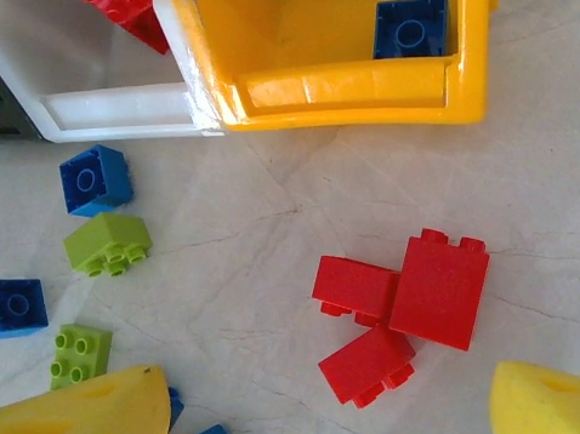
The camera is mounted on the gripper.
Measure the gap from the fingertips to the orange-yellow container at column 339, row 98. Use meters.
About 0.14 metres.
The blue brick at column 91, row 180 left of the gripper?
Yes
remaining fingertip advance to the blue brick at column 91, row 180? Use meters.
About 0.19 metres along the axis.
